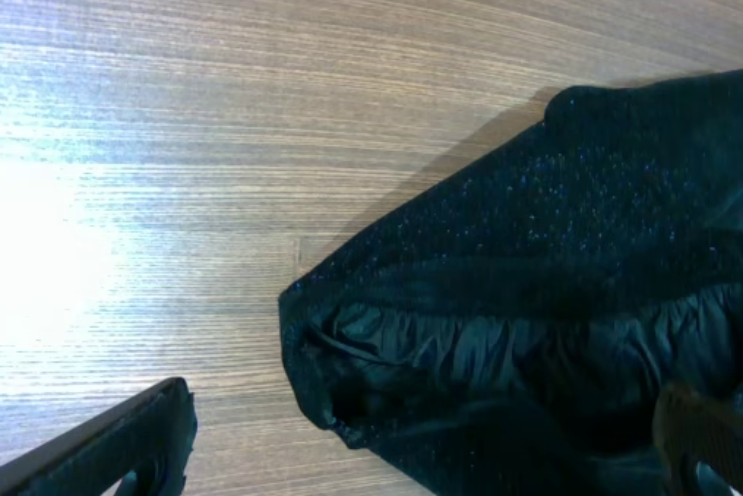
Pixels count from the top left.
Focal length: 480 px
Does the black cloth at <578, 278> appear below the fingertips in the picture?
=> No.
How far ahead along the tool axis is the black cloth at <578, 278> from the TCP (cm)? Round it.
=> That'd be 21 cm.
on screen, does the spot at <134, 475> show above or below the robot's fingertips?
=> In the photo, the spot at <134, 475> is below the robot's fingertips.
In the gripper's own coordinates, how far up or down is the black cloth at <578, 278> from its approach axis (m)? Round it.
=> You'd move 0.10 m down.
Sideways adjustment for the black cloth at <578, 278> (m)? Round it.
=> For the black cloth at <578, 278>: 0.10 m right.
